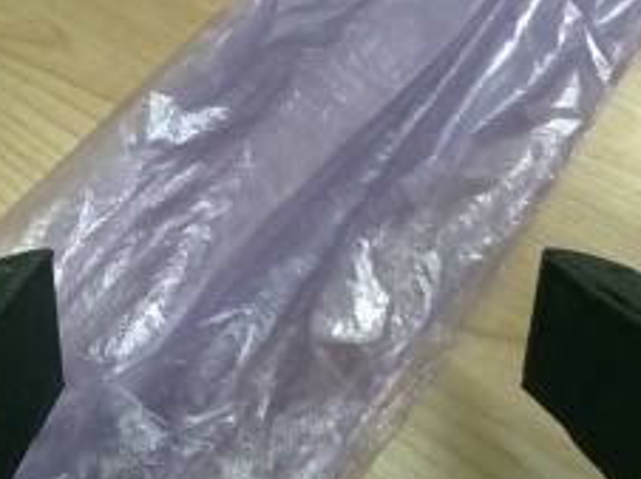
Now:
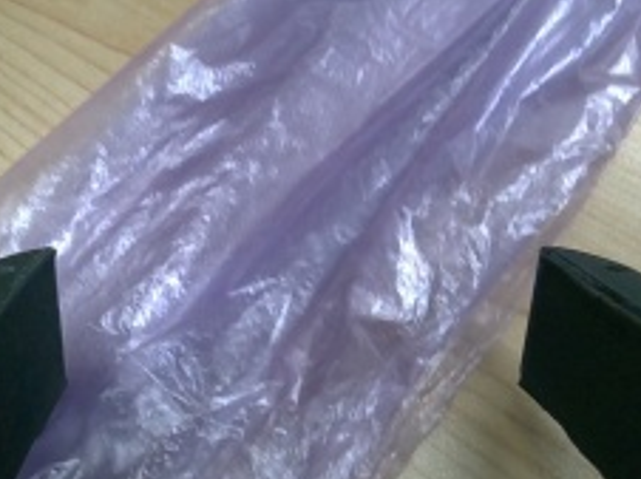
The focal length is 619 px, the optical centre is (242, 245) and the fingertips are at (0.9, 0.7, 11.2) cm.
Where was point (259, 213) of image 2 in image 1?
[231, 248]
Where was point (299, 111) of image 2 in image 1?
[267, 152]
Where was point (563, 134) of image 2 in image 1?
[510, 165]
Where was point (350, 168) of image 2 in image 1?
[309, 206]
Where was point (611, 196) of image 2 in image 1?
[554, 222]
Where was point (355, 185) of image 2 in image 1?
[313, 222]
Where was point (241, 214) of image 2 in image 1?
[215, 249]
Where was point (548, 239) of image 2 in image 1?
[496, 264]
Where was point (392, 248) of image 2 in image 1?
[350, 276]
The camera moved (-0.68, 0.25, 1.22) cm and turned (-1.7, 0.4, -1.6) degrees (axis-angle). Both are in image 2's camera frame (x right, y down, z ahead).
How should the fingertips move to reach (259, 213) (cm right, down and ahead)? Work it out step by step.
Same point in image 1: (231, 248)
Lens distortion: small
With the camera's turn undone = (231, 248) rotated by (1.7, -0.4, 1.6) degrees = (227, 229)
Shift in x = 227 - 259 = -32 px
Pixels from centre = 227 - 242 = -15 px
Depth = (focal length * move right - pixels from centre * move ahead) / shift = (619 * (-0.68) - (-15) * 1.22) / (-32) = (-420.92 - (-18.3)) / (-32) = -402.62 / (-32) = 12.6 cm
Right of the camera = (x - centre x) * depth / focal length = (259 - 242) * 12.6 / 619 = 0.3 cm
Down from the camera = (y - centre y) * depth / focal length = (213 - 245) * 12.6 / 619 = -0.7 cm
Offset = (right, down, depth) - fingertips = (0.3, -0.7, 12.6) - (0.9, 0.7, 11.2) = (-0.6, -1.4, 1.4) cm
Between the fingers? no
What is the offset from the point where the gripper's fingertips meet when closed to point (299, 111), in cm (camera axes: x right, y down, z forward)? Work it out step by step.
Same point in image 1: (267, 152)
Lens distortion: small
With the camera's turn undone = (267, 152) rotated by (1.7, -0.4, 1.6) degrees = (266, 134)
Shift in x = 266 - 299 = -33 px
Pixels from centre = 266 - 242 = 24 px
Depth = (focal length * move right - pixels from centre * move ahead) / shift = (619 * (-0.68) - 24 * 1.22) / (-33) = (-420.92 - 29.28) / (-33) = -450.2 / (-33) = 13.6 cm
Right of the camera = (x - centre x) * depth / focal length = (299 - 242) * 13.6 / 619 = 1.3 cm
Down from the camera = (y - centre y) * depth / focal length = (111 - 245) * 13.6 / 619 = -2.9 cm
Offset = (right, down, depth) - fingertips = (1.3, -2.9, 13.6) - (0.9, 0.7, 11.2) = (0.4, -3.6, 2.4) cm
Between the fingers? no
